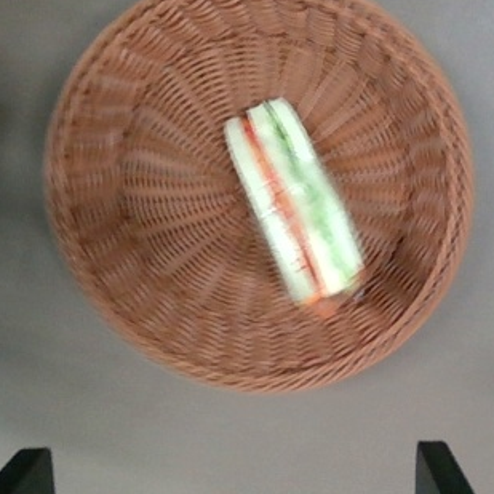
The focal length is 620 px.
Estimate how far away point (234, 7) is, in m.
0.405
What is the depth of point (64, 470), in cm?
55.8
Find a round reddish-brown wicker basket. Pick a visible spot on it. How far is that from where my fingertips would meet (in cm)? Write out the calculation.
Where the fingertips would meet: pixel (271, 445), depth ≈ 16.3 cm
Round reddish-brown wicker basket: pixel (159, 234), depth ≈ 47.6 cm
Ahead = object depth − fingertip depth = 47.6 − 16.3 = 31.3 cm
Right of the fingertips ≈ -11.0 cm
Down from the fingertips ≈ -6.2 cm
Straight-line distance = √(ahead² + right² + down²) = √(31.3² + (-11.0)² + (-6.2)²) = 33.8 cm
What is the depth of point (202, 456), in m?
0.547
